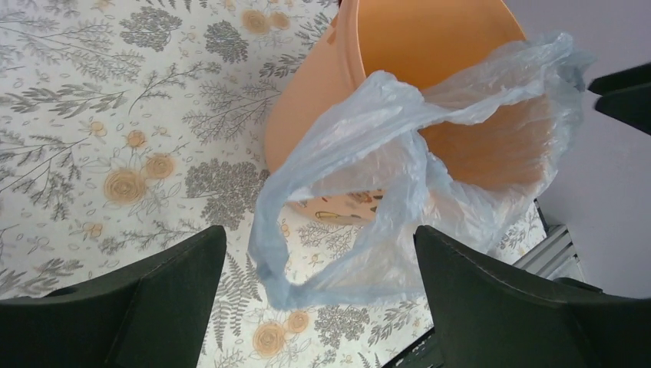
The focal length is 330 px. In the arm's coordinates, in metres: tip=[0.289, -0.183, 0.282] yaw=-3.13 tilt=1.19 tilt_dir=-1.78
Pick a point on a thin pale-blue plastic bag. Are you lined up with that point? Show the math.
Thin pale-blue plastic bag: at (360, 152)
Going straight down, the gripper lands at: (211, 256)
Error right in the image: about 0.025 m
Error up in the image: about 0.043 m
Image right, in the arm's axes = (cos(yaw), sin(yaw)) = (cos(-3.13), sin(-3.13)) = (-1.000, -0.012)
Image up, in the arm's axes = (-sin(yaw), cos(yaw)) = (0.012, -1.000)
Move = error right * image right + error up * image up = 0.025 * (-1.000, -0.012) + 0.043 * (0.012, -1.000) = (-0.024, -0.043) m
New position = tip + move = (0.289, -0.183) + (-0.024, -0.043) = (0.265, -0.226) m
Distance to move = sqrt((-0.024)^2 + (-0.043)^2) = 0.049 m
Lined up (within 0.02 m)? 0.049 >= 0.02, so no
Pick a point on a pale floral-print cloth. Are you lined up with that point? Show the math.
Pale floral-print cloth: at (143, 80)
Going straight down, the gripper lands at: (211, 256)
Error right in the image: about -0.097 m
Error up in the image: about 0.196 m
Image right, in the arm's axes = (cos(yaw), sin(yaw)) = (cos(-3.13), sin(-3.13)) = (-1.000, -0.012)
Image up, in the arm's axes = (-sin(yaw), cos(yaw)) = (0.012, -1.000)
Move = error right * image right + error up * image up = -0.097 * (-1.000, -0.012) + 0.196 * (0.012, -1.000) = (0.099, -0.195) m
New position = tip + move = (0.289, -0.183) + (0.099, -0.195) = (0.388, -0.378) m
Distance to move = sqrt(0.099^2 + (-0.195)^2) = 0.219 m
Lined up (within 0.02 m)? 0.219 >= 0.02, so no
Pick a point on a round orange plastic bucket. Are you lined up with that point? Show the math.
Round orange plastic bucket: at (417, 38)
Going straight down, the gripper lands at: (211, 256)
Error right in the image: about 0.168 m
Error up in the image: about 0.237 m
Image right, in the arm's axes = (cos(yaw), sin(yaw)) = (cos(-3.13), sin(-3.13)) = (-1.000, -0.012)
Image up, in the arm's axes = (-sin(yaw), cos(yaw)) = (0.012, -1.000)
Move = error right * image right + error up * image up = 0.168 * (-1.000, -0.012) + 0.237 * (0.012, -1.000) = (-0.165, -0.239) m
New position = tip + move = (0.289, -0.183) + (-0.165, -0.239) = (0.124, -0.422) m
Distance to move = sqrt((-0.165)^2 + (-0.239)^2) = 0.290 m
Lined up (within 0.02 m)? 0.290 >= 0.02, so no
